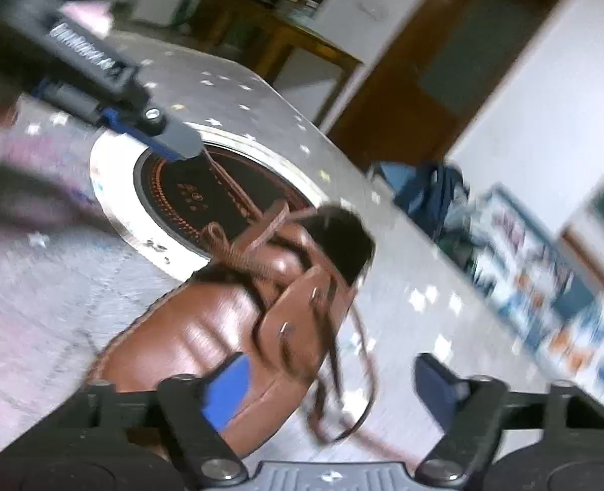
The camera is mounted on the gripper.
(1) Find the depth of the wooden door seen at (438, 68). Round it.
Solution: About 232 cm.
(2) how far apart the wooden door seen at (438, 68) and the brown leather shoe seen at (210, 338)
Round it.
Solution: About 270 cm.
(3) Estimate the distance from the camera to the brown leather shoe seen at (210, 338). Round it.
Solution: About 18 cm.
